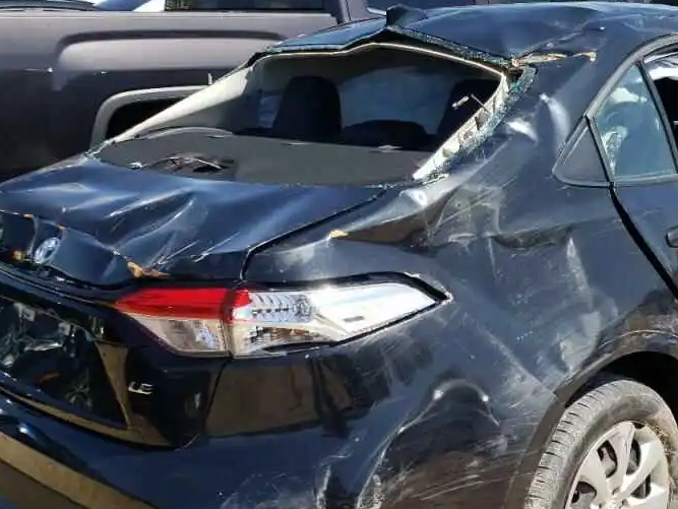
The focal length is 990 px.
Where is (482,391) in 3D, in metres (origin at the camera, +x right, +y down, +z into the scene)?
(0.32, 0.31, 2.19)

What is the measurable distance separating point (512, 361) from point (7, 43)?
10.2 ft

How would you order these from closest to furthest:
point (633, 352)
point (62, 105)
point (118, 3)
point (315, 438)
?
point (315, 438), point (633, 352), point (62, 105), point (118, 3)

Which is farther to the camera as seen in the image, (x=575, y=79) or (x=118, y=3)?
(x=118, y=3)

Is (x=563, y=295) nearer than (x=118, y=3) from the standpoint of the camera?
Yes

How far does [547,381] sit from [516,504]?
30 centimetres

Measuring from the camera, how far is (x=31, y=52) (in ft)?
14.9

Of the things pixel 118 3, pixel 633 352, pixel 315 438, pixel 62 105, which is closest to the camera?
pixel 315 438

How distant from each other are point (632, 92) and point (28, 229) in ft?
5.49

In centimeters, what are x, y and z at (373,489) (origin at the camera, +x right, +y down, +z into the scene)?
(7, 50, 207)

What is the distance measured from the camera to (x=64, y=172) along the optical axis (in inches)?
114

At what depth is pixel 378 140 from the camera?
292cm

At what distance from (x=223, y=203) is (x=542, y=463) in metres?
0.98

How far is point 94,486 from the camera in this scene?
226 cm

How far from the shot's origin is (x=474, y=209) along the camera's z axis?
233cm

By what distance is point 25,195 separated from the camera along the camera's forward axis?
2.72 metres

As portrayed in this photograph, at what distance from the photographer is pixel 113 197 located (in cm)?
254

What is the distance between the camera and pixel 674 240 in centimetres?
265

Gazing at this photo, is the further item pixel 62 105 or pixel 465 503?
pixel 62 105

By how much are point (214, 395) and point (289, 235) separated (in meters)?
0.38

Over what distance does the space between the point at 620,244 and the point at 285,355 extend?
98 centimetres

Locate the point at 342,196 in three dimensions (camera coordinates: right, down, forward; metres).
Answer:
(0.01, -0.13, 2.32)

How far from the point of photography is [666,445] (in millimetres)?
2685
